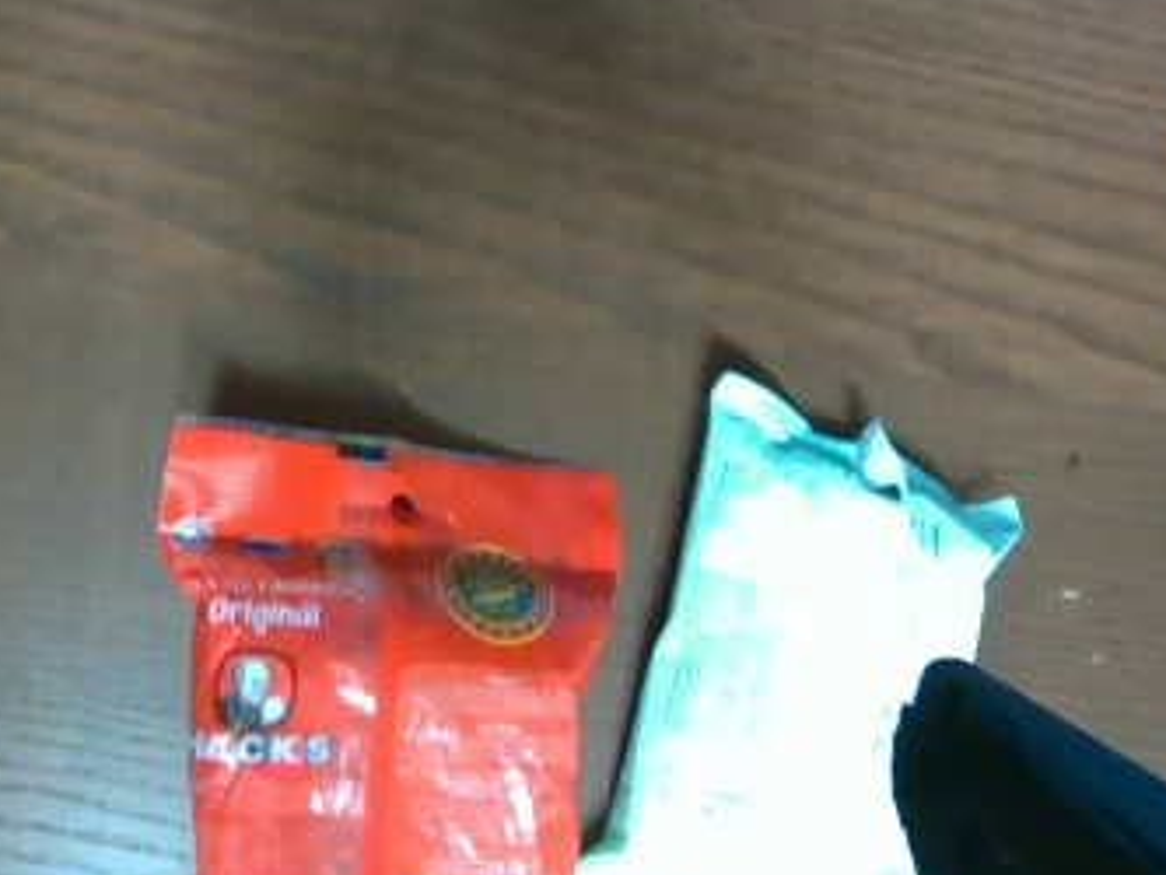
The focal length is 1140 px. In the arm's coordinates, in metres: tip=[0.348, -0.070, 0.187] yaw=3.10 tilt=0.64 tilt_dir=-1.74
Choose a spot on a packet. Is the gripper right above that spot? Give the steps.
Packet: at (393, 568)
Spot straight below the gripper: (350, 598)
Error right in the picture ~ 0.010 m
Error up in the picture ~ 0.006 m
Picture right, in the arm's axes = (cos(yaw), sin(yaw)) = (cos(3.10), sin(3.10)) = (-0.999, 0.042)
Picture up, in the arm's axes = (-sin(yaw), cos(yaw)) = (-0.042, -0.999)
Move = error right * picture right + error up * picture up = 0.010 * (-0.999, 0.042) + 0.006 * (-0.042, -0.999) = (-0.010, -0.006) m
Target = tip + move = (0.348, -0.070) + (-0.010, -0.006) = (0.338, -0.076) m
Distance to move = sqrt((-0.010)**2 + (-0.006)**2) = 0.012 m
Lined up (within 0.02 m)? 0.012 < 0.02, so yes
